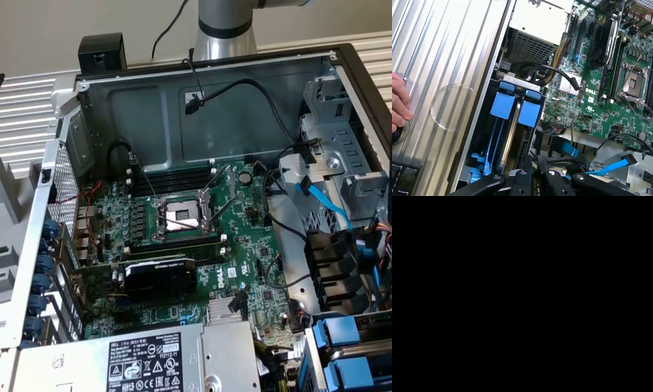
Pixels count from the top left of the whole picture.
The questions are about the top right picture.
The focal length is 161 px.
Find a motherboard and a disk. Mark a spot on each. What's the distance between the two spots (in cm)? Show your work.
Motherboard: at (604, 81), depth ~ 35.3 cm
Disk: at (528, 113), depth ~ 18.2 cm
Offset across the image ~ 18.3 cm
Depth offset = 35.3 - 18.2 = 17.1 cm
Straight-line distance = sqrt(offset across the image**2 + depth offset**2) = sqrt(18.3**2 + 17.1**2) = 25.0 cm
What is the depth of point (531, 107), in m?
0.183
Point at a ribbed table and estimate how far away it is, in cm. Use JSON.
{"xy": [441, 49], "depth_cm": 32.4}
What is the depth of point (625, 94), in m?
0.369
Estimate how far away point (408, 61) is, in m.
0.310
